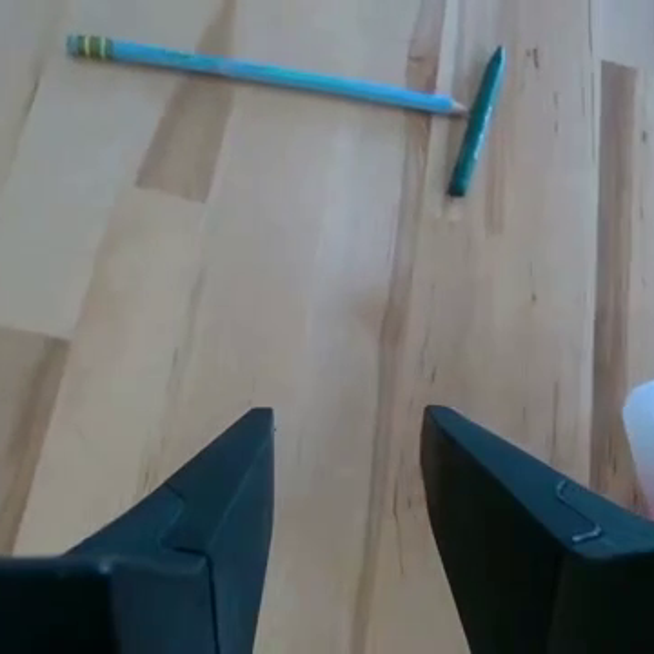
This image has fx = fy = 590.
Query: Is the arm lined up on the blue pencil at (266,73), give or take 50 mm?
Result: no
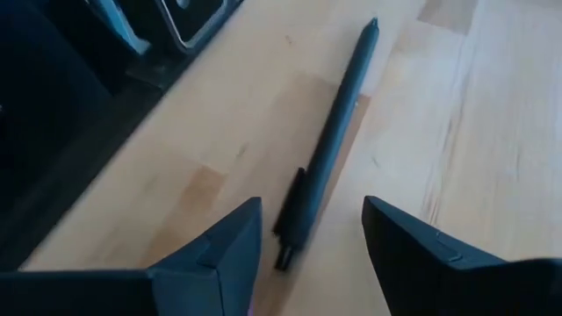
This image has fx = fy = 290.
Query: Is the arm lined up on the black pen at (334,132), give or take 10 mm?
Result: no
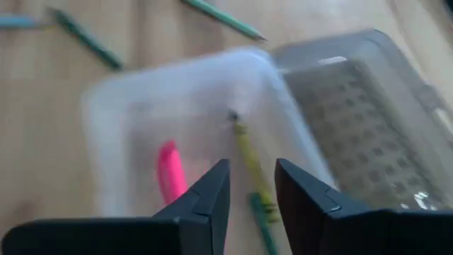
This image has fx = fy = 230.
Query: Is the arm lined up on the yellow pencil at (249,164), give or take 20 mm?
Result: no
